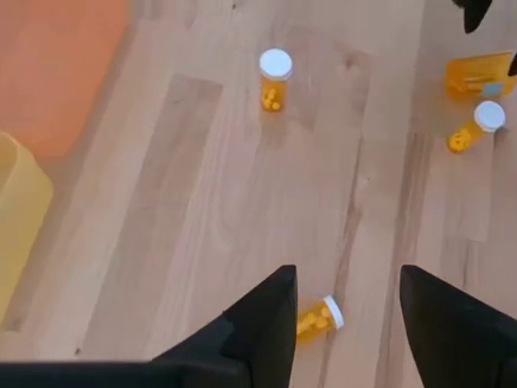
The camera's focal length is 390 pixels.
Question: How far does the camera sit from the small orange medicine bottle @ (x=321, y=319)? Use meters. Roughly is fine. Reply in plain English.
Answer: Close to 0.31 m.

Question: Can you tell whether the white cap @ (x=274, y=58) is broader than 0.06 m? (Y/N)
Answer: N

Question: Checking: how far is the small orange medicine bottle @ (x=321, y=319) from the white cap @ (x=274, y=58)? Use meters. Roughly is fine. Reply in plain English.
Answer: The distance is about 0.22 m.

